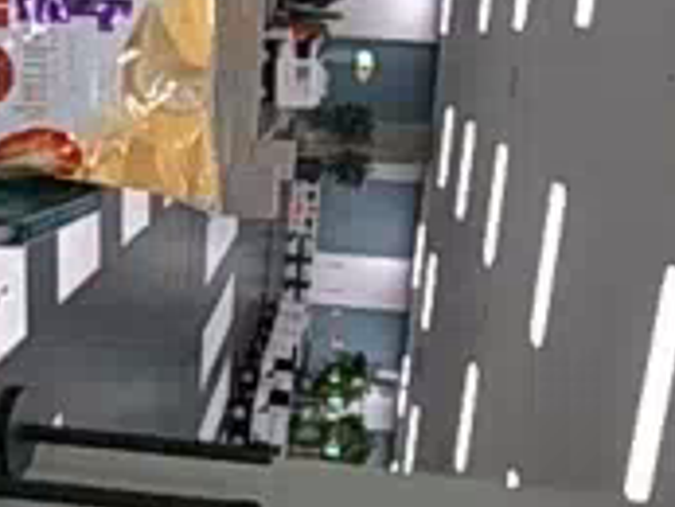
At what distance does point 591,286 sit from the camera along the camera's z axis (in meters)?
5.56

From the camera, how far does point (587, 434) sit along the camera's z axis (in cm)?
534.3

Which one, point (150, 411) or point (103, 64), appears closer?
point (103, 64)

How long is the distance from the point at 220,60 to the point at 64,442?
13.964ft

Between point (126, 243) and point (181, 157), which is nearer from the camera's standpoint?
point (181, 157)

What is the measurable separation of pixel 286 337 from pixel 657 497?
294.29 inches

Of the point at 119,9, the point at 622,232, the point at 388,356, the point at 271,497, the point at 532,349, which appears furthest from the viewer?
the point at 388,356

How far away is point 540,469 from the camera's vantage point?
247.75 inches

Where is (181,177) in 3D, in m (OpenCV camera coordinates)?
(-0.081, -0.039, 0.427)

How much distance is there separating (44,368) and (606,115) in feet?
13.06

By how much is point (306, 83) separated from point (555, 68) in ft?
10.24

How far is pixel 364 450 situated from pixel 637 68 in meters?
6.79

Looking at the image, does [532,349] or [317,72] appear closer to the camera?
[532,349]

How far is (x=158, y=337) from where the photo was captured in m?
5.14

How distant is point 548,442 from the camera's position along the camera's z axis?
20.143 ft

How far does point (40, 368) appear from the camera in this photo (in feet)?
9.99

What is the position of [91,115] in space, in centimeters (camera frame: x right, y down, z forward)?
(-11.4, -6.4, 38.0)

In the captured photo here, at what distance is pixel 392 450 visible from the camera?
40.770 feet

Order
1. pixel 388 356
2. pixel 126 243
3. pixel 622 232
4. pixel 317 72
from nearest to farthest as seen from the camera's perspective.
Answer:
1. pixel 126 243
2. pixel 622 232
3. pixel 317 72
4. pixel 388 356

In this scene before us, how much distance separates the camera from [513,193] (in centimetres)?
801.3

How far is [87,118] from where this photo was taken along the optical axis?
38.0cm

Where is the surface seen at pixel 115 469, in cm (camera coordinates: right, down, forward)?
(-82.1, 79.8, 303.8)

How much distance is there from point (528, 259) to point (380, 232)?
16.152ft
